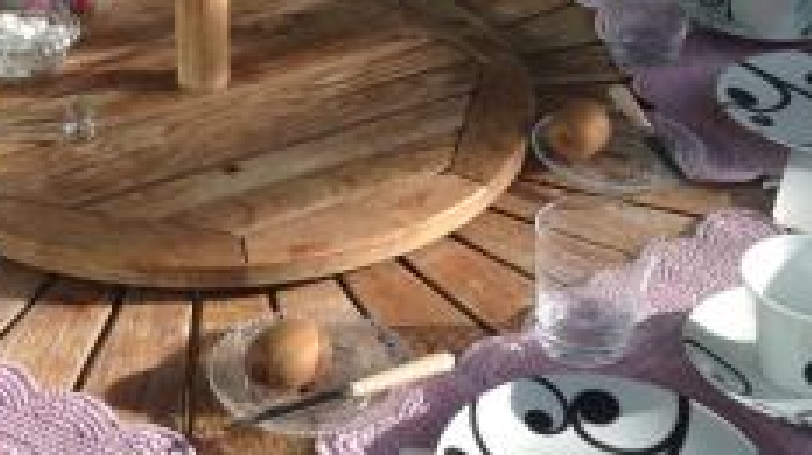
From where the picture was taken, the small glass dish at (337, 372) is about 1.5 m away.
